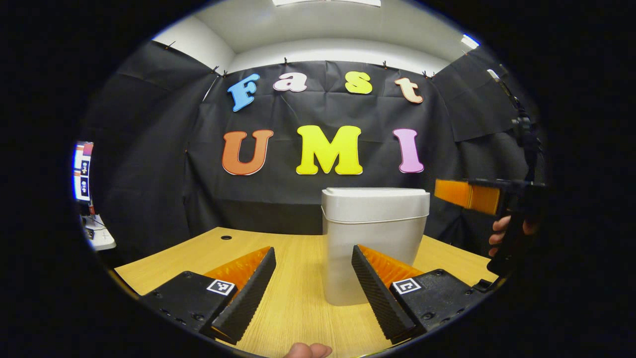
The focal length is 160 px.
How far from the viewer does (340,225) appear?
227 millimetres

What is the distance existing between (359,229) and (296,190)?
0.591 metres

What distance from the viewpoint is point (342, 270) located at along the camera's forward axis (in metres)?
0.229

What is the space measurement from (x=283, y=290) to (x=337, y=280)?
6.46 inches

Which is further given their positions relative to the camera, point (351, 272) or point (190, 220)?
point (190, 220)

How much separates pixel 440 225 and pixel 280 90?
1.384 meters

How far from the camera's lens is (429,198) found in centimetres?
22.4

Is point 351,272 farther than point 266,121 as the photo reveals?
No

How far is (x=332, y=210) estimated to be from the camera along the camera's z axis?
0.235 metres

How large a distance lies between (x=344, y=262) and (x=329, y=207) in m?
0.109

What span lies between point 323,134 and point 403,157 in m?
0.464

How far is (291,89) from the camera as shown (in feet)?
2.698

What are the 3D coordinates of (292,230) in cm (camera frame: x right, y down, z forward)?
(-12.3, 28.2, 77.6)

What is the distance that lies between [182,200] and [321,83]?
1.161m

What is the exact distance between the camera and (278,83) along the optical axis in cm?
82.4

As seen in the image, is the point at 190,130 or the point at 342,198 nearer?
the point at 342,198

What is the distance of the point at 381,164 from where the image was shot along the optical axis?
0.789m

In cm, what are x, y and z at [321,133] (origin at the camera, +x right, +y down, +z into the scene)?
(2.3, -29.2, 80.6)

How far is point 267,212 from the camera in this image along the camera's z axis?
773mm

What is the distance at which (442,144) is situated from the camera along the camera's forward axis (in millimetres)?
728

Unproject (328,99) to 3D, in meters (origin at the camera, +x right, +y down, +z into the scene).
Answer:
(0.069, -0.547, 0.815)
